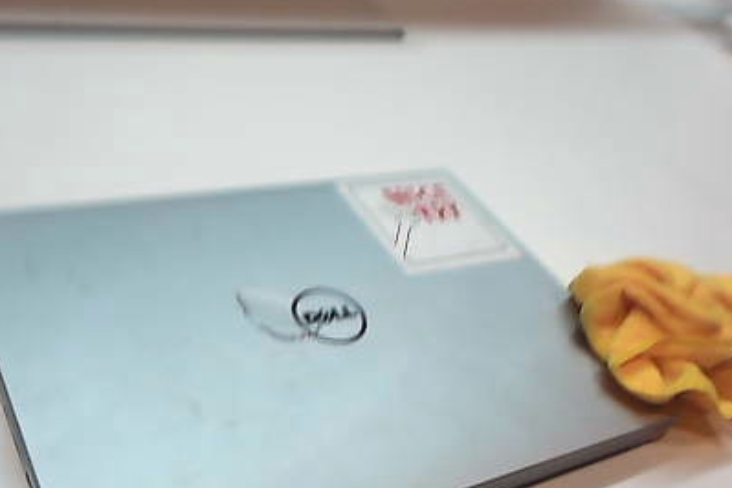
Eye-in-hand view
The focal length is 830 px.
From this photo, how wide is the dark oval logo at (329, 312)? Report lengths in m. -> around 0.039m
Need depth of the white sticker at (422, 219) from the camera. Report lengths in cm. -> around 51.5cm
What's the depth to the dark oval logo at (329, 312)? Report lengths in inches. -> around 16.7in
